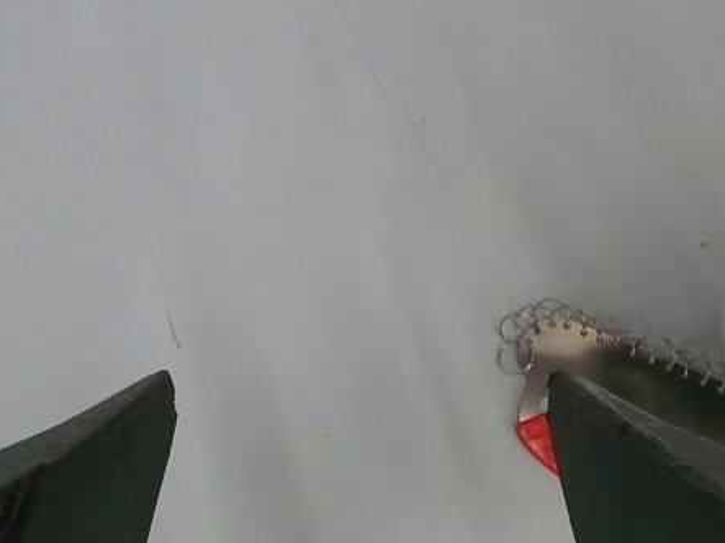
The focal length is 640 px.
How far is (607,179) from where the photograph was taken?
41.5 cm

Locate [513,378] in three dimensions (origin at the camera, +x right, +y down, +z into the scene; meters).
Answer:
(0.088, 0.063, 0.371)

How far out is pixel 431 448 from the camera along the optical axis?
1.182ft

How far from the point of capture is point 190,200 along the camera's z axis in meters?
0.44

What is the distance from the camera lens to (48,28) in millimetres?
521

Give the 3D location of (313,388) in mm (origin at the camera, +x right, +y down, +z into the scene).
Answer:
(-29, 71, 381)

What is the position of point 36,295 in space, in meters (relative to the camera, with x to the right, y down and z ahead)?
(-0.217, 0.016, 0.425)

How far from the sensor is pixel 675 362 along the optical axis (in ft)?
1.20

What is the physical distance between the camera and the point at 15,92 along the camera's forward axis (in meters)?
0.50

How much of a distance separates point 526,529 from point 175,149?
339 millimetres

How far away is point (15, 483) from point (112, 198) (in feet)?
1.30

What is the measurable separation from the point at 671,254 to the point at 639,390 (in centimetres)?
8.9

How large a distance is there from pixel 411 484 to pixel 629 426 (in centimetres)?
26.2

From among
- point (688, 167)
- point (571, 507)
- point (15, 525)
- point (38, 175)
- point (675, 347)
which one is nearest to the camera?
point (15, 525)

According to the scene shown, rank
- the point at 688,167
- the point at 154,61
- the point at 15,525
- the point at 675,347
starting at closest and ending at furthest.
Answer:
1. the point at 15,525
2. the point at 675,347
3. the point at 688,167
4. the point at 154,61

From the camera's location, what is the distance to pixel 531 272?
1.299ft

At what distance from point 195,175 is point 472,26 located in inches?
8.89

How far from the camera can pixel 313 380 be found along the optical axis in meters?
0.38

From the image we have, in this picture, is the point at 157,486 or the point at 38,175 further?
the point at 38,175

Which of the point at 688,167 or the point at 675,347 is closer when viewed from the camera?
the point at 675,347

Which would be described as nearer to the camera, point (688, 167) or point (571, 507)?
point (571, 507)

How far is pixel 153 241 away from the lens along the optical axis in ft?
1.42

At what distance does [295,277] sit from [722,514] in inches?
13.68
